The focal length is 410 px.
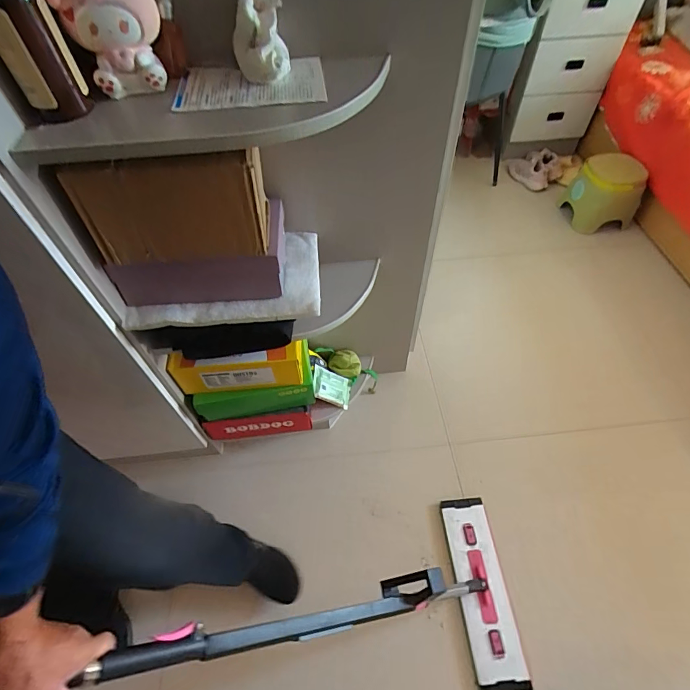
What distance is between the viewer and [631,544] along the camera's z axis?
120.4 cm

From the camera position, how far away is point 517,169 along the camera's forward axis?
192.9cm

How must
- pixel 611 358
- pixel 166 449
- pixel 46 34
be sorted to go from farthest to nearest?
pixel 611 358, pixel 166 449, pixel 46 34

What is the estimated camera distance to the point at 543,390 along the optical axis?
1347 millimetres

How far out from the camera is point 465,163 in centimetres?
189.6

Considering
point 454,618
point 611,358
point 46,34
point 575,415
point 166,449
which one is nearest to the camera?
point 46,34

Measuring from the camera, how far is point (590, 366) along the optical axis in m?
1.529

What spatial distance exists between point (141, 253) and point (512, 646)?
1164mm

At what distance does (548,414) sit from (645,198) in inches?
44.59

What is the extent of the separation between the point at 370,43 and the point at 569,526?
4.344ft

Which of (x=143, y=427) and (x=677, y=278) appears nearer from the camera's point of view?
(x=143, y=427)

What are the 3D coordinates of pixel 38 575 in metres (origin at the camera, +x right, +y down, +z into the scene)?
(-0.309, 0.232, 0.410)

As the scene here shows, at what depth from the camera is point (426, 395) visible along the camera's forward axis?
52.63 inches

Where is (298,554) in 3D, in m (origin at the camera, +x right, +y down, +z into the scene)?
(-0.126, 0.570, 1.111)

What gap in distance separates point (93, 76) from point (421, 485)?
114.5 centimetres

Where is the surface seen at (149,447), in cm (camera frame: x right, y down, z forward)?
(-54.2, 28.6, 113.2)

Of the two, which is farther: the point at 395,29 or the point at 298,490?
the point at 298,490

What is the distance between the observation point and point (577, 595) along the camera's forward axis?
44.57 inches

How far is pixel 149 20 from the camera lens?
0.546 meters

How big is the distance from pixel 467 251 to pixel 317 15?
133.7 cm

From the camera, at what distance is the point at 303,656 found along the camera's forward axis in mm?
1032

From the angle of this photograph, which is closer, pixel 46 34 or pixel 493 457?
pixel 46 34

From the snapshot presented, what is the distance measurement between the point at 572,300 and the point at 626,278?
0.246m
